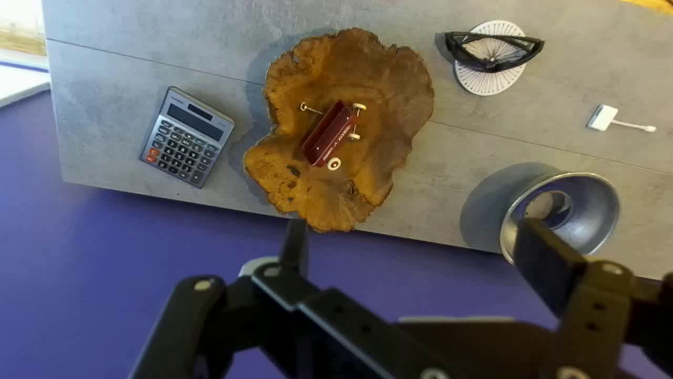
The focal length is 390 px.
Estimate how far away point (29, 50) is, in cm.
101.8
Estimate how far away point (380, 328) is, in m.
0.085
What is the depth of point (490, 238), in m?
0.722
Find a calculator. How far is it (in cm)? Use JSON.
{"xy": [190, 133], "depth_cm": 58.1}
